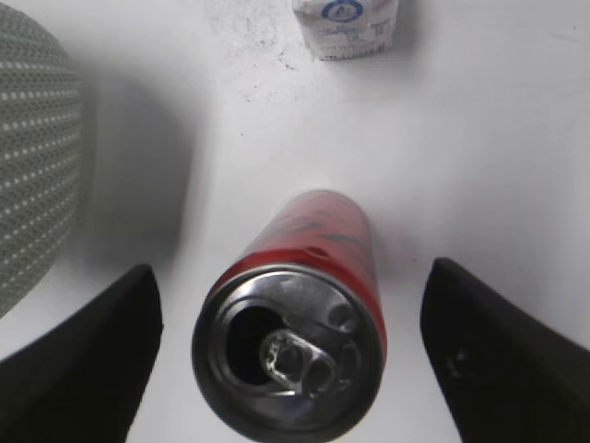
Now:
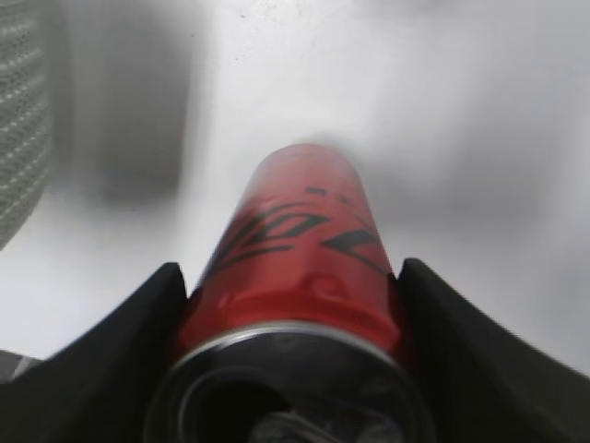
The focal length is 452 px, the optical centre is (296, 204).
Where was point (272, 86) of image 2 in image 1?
[270, 158]
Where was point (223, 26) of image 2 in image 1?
[231, 107]
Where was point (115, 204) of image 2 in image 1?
[118, 263]
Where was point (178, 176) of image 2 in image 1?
[180, 237]
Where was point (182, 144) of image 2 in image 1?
[187, 207]
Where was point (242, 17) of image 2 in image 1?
[248, 100]
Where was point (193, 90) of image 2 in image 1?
[200, 160]
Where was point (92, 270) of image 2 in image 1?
hidden
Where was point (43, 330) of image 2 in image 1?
hidden
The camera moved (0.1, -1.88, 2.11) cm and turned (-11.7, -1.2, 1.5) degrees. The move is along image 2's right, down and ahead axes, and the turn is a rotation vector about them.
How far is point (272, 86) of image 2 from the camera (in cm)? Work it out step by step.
Same point in image 1: (270, 158)
Lens distortion: small
Without the rotation = (270, 158) rotated by (11.7, 1.2, -1.5) degrees = (276, 62)
Disparity in y = 62 - 86 = -24 px
Pixels from centre = 62 - 204 = -142 px
Depth = (focal length * move down - pixels from centre * move ahead) / disparity = (452 * (-1.88) - (-142) * 2.11) / (-24) = (-849.76 - (-299.62)) / (-24) = -550.14 / (-24) = 22.9 cm
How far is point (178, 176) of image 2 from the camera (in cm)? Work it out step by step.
Same point in image 1: (180, 237)
Lens distortion: small
Without the rotation = (180, 237) rotated by (11.7, 1.2, -1.5) degrees = (189, 147)
Disparity in y = 147 - 176 = -29 px
Pixels from centre = 147 - 204 = -57 px
Depth = (focal length * move down - pixels from centre * move ahead) / disparity = (452 * (-1.88) - (-57) * 2.11) / (-29) = (-849.76 - (-120.27)) / (-29) = -729.49 / (-29) = 25.2 cm
